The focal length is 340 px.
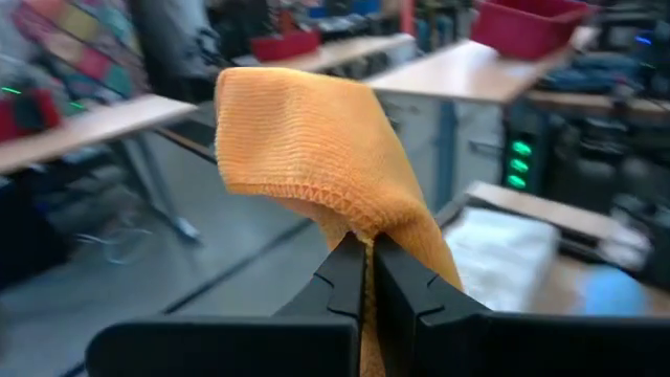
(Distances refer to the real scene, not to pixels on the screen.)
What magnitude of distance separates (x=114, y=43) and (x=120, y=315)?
240.0 cm

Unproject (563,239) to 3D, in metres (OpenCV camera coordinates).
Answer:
(0.491, 0.104, 0.729)

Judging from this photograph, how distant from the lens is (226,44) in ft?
11.159

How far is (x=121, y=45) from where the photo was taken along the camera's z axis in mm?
3022

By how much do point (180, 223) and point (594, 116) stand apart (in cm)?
265.6

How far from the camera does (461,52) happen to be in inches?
96.69

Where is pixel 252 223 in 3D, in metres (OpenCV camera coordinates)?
(-0.669, 0.256, 2.685)

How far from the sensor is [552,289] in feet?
2.061

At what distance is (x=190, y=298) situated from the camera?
2055 mm

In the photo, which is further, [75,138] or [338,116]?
[75,138]

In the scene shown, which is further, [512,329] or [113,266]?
[113,266]

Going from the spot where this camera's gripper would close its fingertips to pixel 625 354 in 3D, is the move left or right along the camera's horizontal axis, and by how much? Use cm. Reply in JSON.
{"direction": "right", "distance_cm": 2.1}

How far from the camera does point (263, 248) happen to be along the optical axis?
2.393m

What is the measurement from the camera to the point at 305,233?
8.245ft

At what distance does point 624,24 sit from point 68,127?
2.912 m

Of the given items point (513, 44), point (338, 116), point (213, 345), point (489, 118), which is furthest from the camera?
point (489, 118)

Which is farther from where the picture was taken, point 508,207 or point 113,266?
point 113,266

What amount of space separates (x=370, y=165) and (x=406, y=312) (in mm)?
53

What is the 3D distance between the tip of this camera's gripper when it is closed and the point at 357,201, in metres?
0.020

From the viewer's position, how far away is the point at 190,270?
7.352 feet

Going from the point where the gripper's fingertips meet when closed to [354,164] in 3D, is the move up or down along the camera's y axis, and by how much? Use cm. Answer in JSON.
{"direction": "up", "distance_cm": 2.7}

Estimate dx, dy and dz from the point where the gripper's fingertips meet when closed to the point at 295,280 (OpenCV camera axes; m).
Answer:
(-0.268, 0.532, 1.994)

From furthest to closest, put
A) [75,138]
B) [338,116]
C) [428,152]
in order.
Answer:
[428,152]
[75,138]
[338,116]

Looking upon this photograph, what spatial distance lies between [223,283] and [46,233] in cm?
129.8

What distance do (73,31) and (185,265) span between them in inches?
86.62

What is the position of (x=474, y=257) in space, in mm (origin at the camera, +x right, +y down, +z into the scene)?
(272, 130, 668)

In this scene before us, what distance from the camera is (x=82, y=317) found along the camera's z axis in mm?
1953
